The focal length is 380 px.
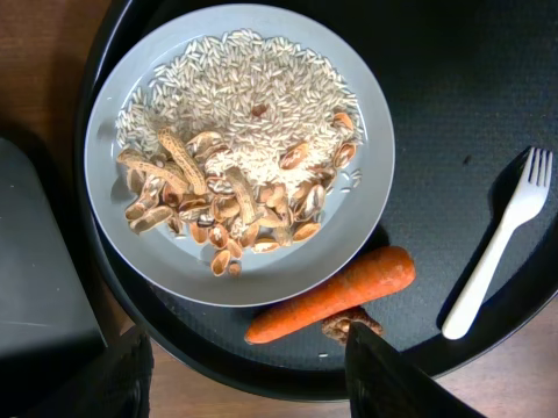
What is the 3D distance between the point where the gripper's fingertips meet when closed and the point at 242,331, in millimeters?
206

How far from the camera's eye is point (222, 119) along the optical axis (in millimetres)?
214

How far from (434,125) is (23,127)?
25.9 centimetres

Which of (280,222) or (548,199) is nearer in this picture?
(280,222)

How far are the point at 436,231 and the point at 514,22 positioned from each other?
142 millimetres

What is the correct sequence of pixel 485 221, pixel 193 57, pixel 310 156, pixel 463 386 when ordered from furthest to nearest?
pixel 463 386, pixel 485 221, pixel 310 156, pixel 193 57

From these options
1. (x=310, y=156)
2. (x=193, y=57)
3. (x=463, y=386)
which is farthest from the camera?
(x=463, y=386)

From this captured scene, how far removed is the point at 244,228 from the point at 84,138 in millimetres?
109

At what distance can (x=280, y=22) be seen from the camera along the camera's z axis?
0.675 ft

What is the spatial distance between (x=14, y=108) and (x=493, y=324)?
1.239ft

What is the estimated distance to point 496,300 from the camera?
0.317 m

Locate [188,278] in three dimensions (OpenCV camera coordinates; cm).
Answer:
(-6.3, 4.9, 26.1)

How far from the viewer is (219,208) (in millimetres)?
239

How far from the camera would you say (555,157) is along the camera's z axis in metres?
0.279

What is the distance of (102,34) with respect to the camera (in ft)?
0.622

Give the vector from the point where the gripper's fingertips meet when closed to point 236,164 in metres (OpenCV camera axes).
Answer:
(-0.018, -0.061, 0.132)

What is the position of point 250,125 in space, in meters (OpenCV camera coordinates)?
(-0.017, -0.047, 0.216)

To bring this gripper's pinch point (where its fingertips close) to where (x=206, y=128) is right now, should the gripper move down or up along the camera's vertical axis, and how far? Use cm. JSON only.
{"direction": "up", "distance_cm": 8.1}

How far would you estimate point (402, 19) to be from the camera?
0.229m

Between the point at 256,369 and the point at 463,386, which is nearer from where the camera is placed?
the point at 256,369

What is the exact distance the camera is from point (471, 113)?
257 millimetres

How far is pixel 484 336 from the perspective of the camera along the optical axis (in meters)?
0.315

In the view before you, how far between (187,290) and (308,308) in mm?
86

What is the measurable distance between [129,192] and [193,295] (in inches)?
3.28

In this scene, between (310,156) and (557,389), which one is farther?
(557,389)

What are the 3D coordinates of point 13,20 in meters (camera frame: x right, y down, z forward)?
(-0.146, -0.104, 0.196)

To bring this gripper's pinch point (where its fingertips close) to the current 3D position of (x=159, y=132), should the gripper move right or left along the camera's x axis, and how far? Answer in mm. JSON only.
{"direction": "left", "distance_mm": 62}
